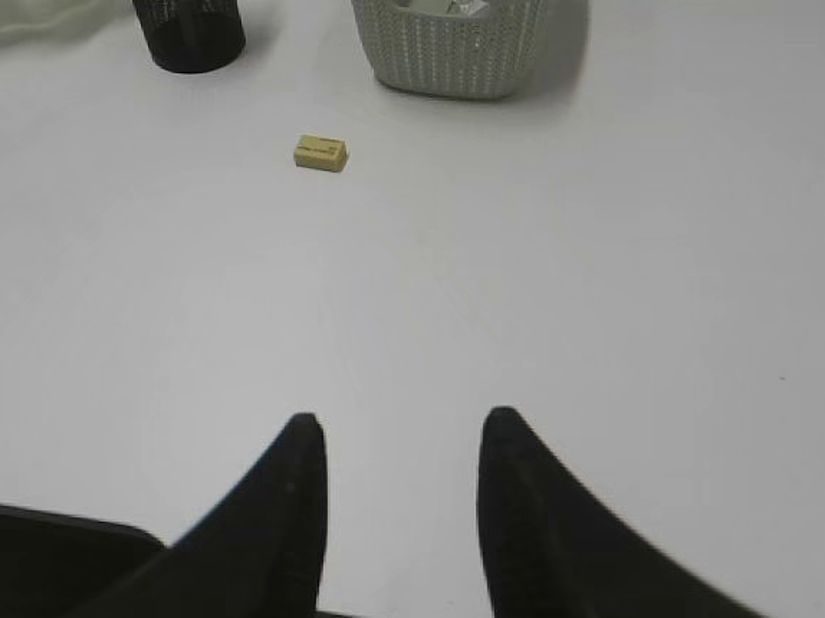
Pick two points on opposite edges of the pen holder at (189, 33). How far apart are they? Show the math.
Physical size ≈ 7.5 cm
Edges: (145, 37), (245, 37)
Apparent size = 245 - 145 = 100 px
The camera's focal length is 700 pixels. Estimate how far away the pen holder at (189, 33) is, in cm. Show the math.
Distance from the camera = focal length * physical size / apparent size = 700 * 7.5 / 100 = 52.5 cm
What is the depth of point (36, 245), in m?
0.45
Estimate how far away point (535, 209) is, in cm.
46.1
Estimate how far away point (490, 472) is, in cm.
10.8
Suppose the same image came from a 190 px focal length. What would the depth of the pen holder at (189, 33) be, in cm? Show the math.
Distance from the camera = focal length * physical size / apparent size = 190 * 7.5 / 100 = 14.2 cm
